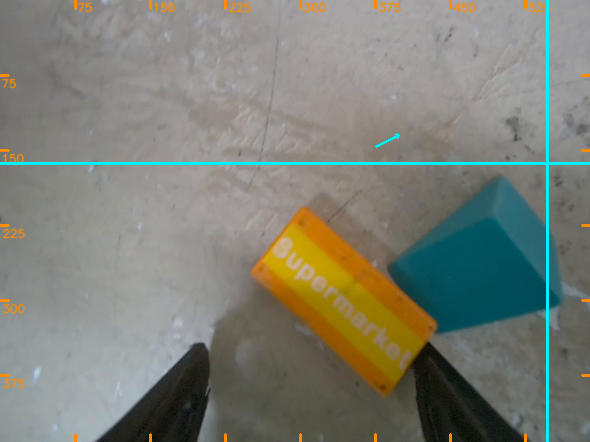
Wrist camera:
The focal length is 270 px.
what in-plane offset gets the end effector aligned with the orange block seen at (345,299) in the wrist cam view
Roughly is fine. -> right by 1 inch; up by 1 inch
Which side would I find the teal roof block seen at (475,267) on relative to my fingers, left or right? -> right
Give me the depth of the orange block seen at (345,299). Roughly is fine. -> approx. 3 inches
